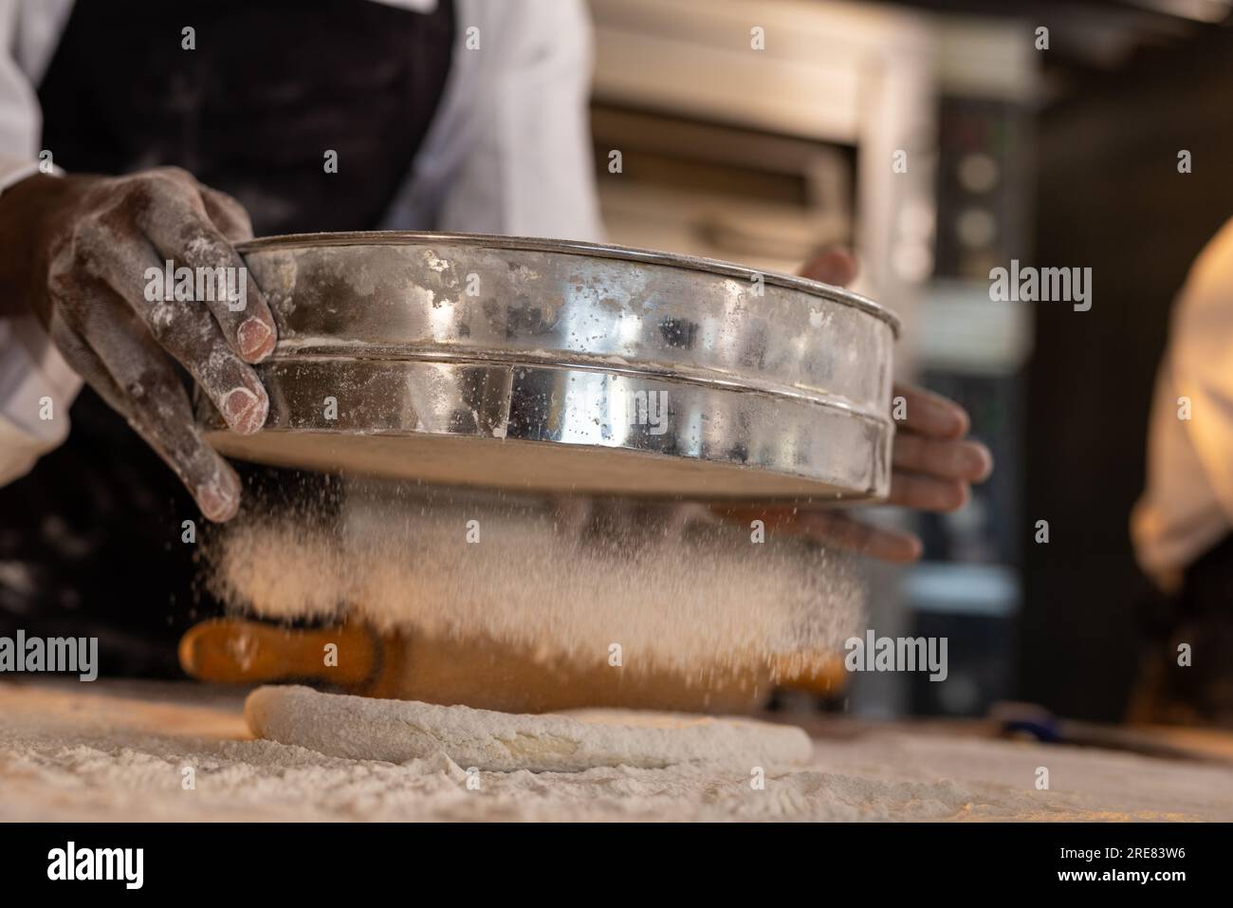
| the metal flour sieve depth (from camera) | 69.4 cm. |
| the dough depth (from camera) | 77.4 cm. |
| longest extent of the dough | 24.0 cm. |
